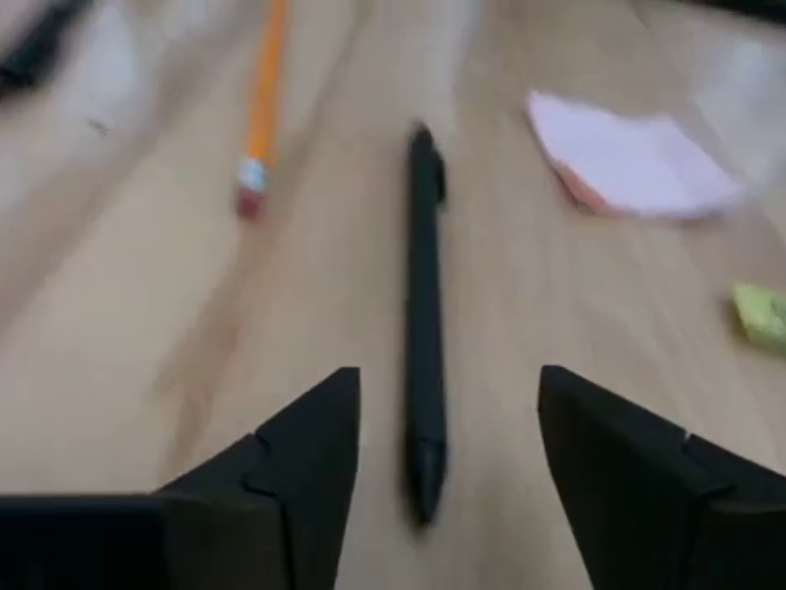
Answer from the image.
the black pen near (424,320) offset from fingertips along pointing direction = 2.8 centimeters
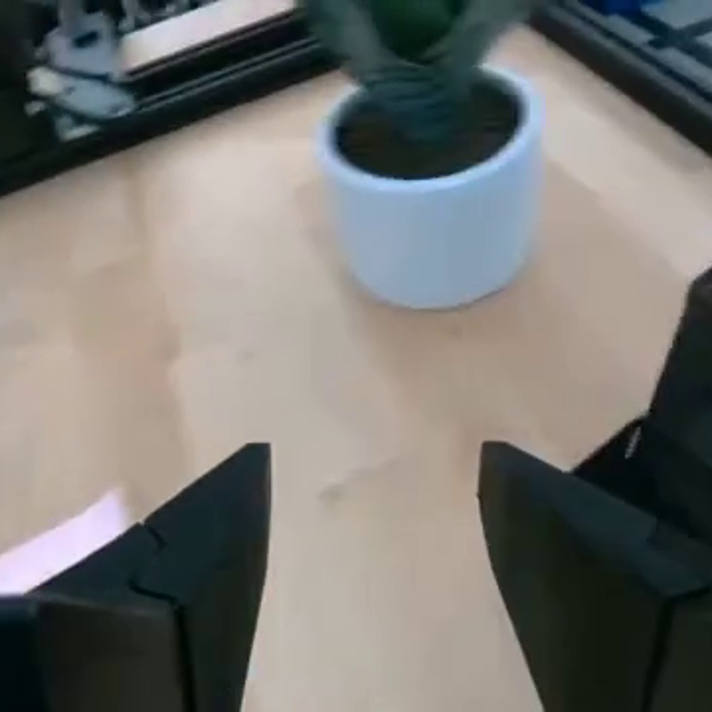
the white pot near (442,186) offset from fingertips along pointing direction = 16.1 centimeters
